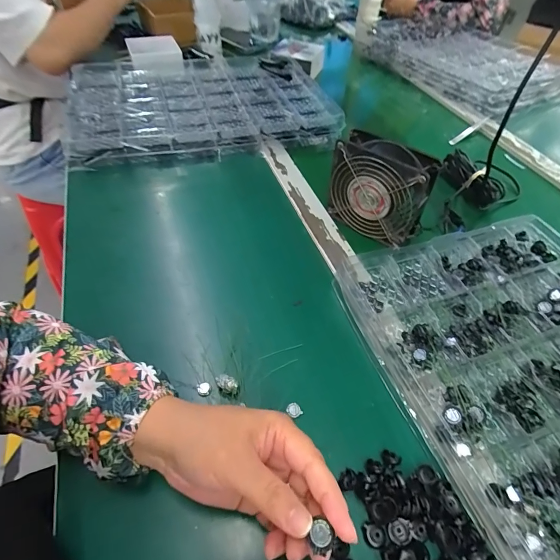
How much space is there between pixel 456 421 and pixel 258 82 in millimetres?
708

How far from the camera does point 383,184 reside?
0.415 m

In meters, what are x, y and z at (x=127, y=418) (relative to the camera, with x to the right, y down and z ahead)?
(-0.103, 0.093, 0.235)

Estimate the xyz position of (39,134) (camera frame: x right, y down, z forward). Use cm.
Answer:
(-59.1, -35.8, 86.0)

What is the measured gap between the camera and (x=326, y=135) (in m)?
0.611

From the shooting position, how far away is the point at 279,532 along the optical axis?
0.686ft

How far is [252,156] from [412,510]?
51.4 cm

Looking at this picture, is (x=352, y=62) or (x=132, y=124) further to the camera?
(x=352, y=62)

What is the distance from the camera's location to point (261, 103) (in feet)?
2.180

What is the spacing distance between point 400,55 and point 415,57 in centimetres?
3.7

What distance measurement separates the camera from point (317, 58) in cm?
83.2

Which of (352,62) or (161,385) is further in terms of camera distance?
(352,62)

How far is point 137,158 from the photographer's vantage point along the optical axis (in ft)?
1.800

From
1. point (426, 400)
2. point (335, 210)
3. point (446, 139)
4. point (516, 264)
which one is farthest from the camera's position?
point (446, 139)

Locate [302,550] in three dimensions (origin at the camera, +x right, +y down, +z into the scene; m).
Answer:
(0.013, 0.150, 0.194)

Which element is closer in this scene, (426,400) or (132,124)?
(426,400)

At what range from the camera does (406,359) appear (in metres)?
0.333

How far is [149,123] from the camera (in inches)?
22.50

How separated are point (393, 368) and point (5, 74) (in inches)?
38.70

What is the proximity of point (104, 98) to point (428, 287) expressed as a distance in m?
0.642

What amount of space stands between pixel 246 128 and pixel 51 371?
46.2 cm

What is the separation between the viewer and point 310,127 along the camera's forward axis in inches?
23.56

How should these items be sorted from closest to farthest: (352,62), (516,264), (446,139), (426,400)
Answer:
(426,400)
(516,264)
(446,139)
(352,62)
